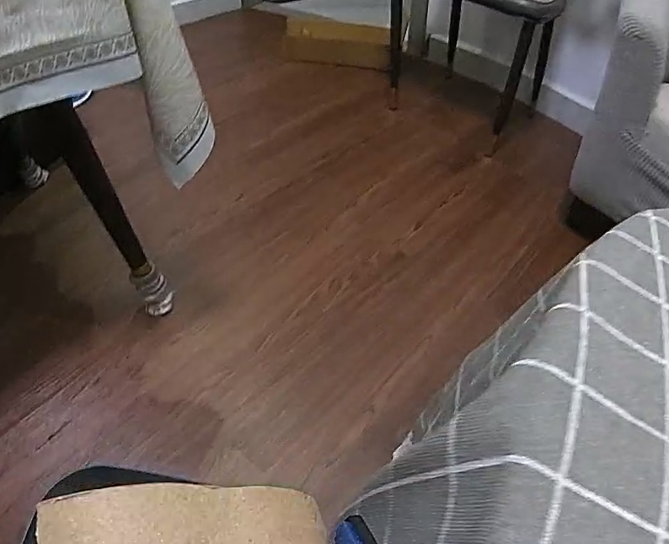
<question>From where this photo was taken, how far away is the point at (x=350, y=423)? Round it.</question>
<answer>70 cm</answer>
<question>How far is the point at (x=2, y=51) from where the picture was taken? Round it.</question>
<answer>37 cm</answer>
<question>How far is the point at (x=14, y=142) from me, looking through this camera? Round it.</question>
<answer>96 cm</answer>
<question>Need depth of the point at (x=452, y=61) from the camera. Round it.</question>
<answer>160 cm</answer>
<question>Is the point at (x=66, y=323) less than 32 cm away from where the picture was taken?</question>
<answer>No</answer>
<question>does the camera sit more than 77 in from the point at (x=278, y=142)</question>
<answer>No</answer>
